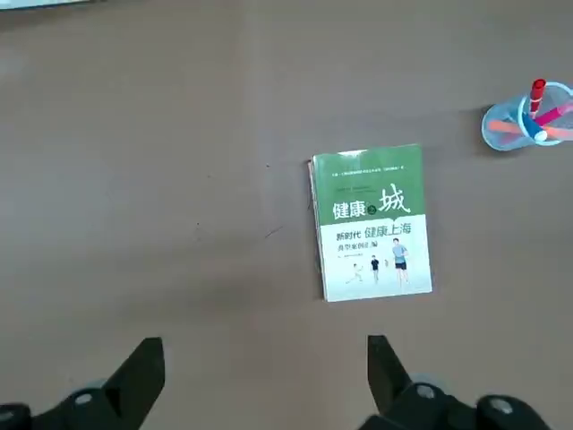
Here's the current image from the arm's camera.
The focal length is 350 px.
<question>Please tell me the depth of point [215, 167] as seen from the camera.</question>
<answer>0.593 m</answer>
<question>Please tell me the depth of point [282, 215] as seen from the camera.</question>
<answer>0.598 m</answer>
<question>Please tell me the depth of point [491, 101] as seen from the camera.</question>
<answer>0.590 m</answer>
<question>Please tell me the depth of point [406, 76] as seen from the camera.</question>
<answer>0.586 m</answer>
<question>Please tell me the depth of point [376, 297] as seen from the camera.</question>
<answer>0.608 m</answer>
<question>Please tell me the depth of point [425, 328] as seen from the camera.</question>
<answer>0.612 m</answer>
